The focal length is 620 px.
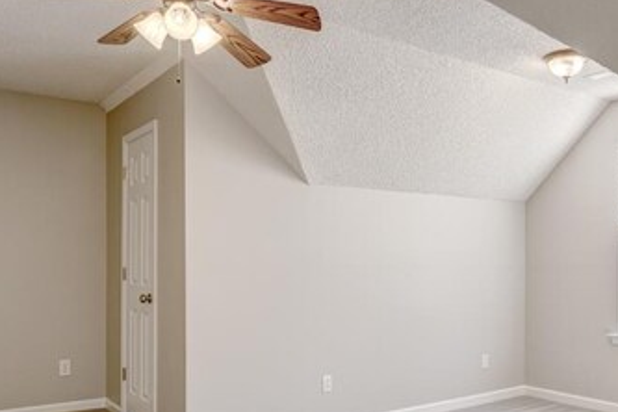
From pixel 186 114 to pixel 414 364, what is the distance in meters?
2.48

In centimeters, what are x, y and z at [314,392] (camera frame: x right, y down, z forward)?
(4, 129, 423)

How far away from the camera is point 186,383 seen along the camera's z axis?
3.75 metres

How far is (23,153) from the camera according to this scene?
17.0 ft

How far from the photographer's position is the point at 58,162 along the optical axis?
5307 millimetres

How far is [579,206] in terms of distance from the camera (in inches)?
198

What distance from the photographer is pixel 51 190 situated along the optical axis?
17.3 ft

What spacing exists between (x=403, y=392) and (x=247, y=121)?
7.59 ft

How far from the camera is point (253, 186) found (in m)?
4.13

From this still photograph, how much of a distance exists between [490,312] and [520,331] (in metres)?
0.43

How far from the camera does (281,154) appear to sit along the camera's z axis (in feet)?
13.9

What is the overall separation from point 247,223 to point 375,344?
53.3 inches

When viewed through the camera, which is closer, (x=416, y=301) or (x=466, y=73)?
(x=466, y=73)

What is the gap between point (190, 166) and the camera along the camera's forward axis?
12.9ft

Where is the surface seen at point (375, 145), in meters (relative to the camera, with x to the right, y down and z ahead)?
(0.46, -0.39, 4.22)

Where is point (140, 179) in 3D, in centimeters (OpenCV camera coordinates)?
(-119, -17, 467)

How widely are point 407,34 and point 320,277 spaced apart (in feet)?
5.77

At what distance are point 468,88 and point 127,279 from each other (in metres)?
2.88

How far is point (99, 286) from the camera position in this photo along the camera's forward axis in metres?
5.38

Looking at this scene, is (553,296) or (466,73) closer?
(466,73)

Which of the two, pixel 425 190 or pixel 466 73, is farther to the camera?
pixel 425 190
